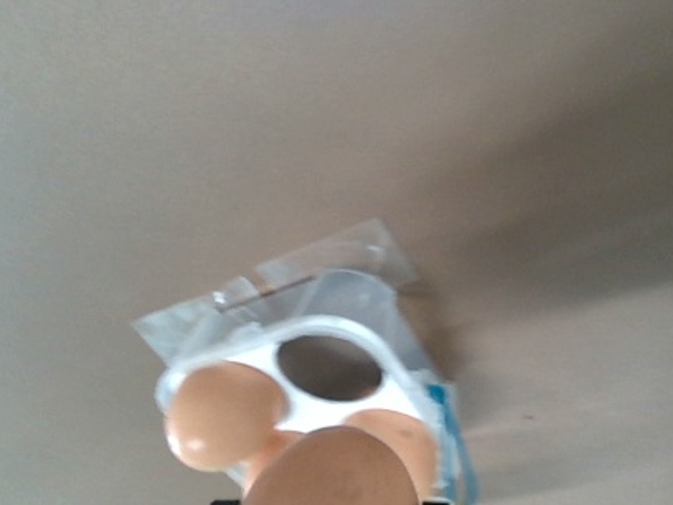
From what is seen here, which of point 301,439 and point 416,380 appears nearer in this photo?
point 301,439

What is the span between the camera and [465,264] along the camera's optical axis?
23.1cm

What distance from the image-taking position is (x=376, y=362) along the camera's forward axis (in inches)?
9.08

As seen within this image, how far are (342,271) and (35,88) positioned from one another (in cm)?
12.3

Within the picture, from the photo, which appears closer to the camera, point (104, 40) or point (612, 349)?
point (104, 40)

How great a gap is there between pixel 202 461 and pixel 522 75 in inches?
6.72

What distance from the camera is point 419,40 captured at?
18.8 centimetres

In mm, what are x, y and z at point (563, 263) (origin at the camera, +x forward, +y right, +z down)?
(221, 80, 4)

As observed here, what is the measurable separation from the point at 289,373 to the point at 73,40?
13.4 centimetres

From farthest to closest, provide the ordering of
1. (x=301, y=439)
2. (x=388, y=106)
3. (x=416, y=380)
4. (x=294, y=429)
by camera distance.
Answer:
(x=294, y=429) → (x=416, y=380) → (x=388, y=106) → (x=301, y=439)

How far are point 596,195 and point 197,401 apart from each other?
0.512 feet

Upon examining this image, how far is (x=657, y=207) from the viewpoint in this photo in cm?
20.1

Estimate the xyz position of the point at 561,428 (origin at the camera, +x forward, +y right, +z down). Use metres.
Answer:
(0.270, 0.099, 0.077)

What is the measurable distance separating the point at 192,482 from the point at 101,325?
0.399ft

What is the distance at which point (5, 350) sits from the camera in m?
0.324

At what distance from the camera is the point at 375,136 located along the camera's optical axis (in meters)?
0.209

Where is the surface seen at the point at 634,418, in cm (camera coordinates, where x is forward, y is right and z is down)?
(25.7, 12.6, 7.0)

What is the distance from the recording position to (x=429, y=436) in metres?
0.239

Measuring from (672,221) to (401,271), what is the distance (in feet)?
0.308

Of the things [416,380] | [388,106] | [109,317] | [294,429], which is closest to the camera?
[388,106]

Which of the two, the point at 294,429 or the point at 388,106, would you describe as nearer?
the point at 388,106

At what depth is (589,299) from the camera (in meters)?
0.227

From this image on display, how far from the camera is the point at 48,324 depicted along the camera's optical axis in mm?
304
